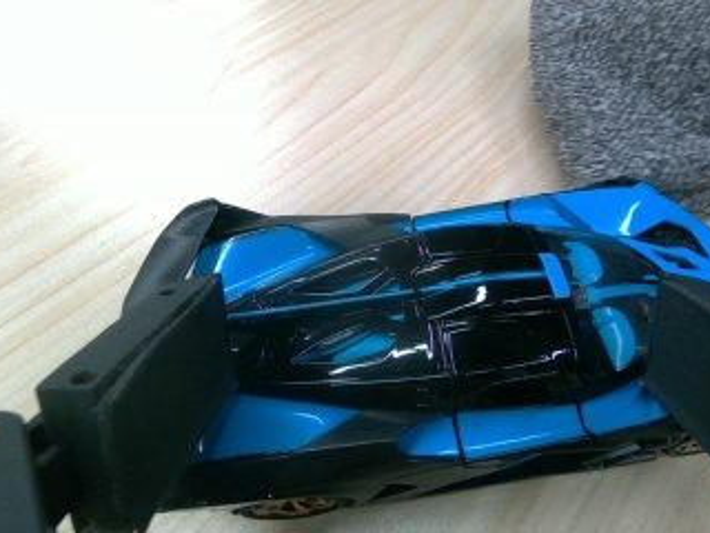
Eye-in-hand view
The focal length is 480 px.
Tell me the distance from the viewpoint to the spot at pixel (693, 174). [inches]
around 5.1 in
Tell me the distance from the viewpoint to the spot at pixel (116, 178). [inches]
around 6.9 in
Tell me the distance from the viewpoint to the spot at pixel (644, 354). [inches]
around 3.9 in
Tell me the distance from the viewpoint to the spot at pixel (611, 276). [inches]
around 4.2 in
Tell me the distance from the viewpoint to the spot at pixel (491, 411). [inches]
around 3.7 in
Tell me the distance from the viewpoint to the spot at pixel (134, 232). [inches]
around 6.3 in
